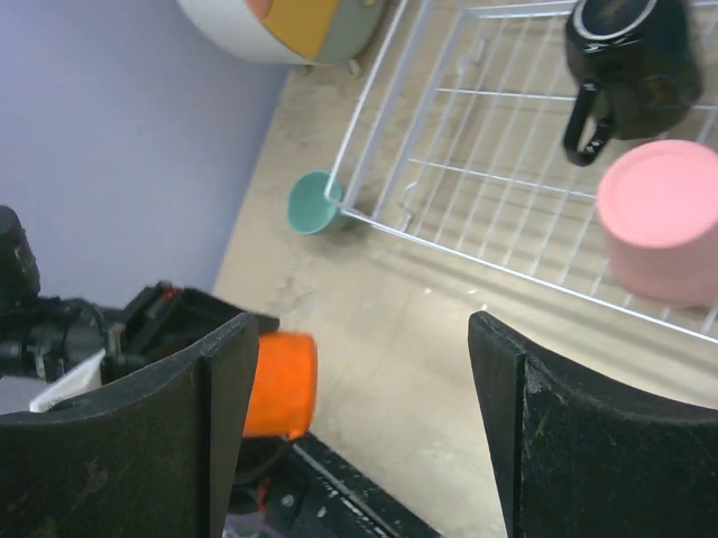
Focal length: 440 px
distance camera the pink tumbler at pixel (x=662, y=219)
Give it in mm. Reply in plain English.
Seen from the camera, the pink tumbler at pixel (x=662, y=219) lies at a depth of 227 millimetres.
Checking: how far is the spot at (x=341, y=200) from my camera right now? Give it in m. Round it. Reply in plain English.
The camera is separated from the spot at (x=341, y=200) by 0.57 metres.
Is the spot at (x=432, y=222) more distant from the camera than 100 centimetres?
No
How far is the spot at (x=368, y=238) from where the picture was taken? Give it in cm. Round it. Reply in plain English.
The z-distance from the camera to the spot at (x=368, y=238) is 57 centimetres.
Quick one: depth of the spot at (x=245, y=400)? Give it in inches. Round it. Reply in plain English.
In camera coordinates, the spot at (x=245, y=400) has a depth of 5 inches.
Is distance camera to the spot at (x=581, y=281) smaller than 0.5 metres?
Yes
